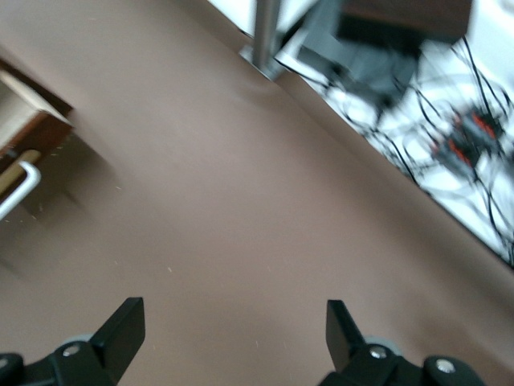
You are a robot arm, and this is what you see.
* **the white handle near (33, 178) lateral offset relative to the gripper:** Left by 31.8 centimeters.
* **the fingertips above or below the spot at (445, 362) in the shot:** Above.
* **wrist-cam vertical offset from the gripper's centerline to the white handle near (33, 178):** Up by 4.8 centimeters.
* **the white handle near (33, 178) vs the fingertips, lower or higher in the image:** Higher.
